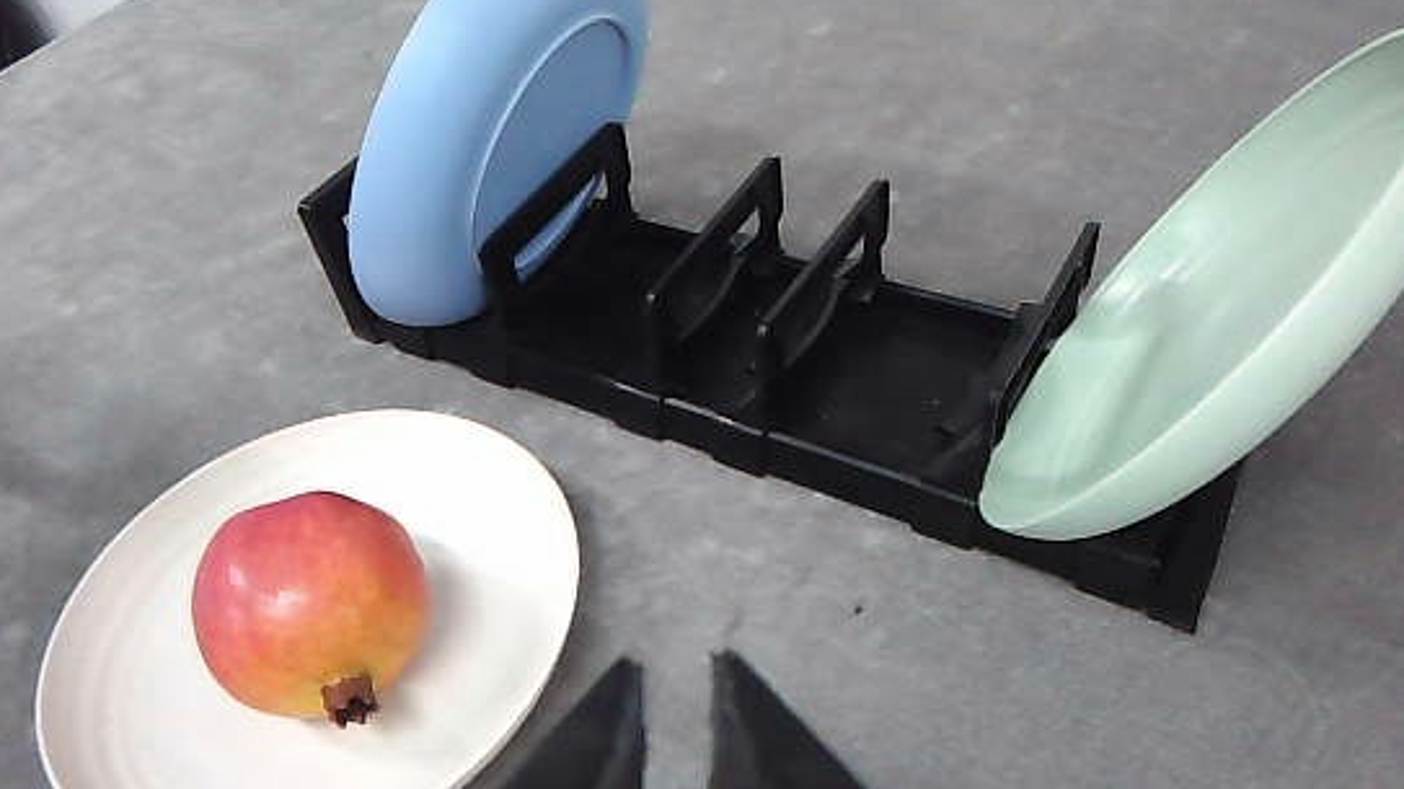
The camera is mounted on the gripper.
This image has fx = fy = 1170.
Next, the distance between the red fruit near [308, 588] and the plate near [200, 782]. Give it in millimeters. 89 mm
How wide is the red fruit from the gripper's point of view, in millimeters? 79 mm
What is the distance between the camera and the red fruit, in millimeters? 386 mm
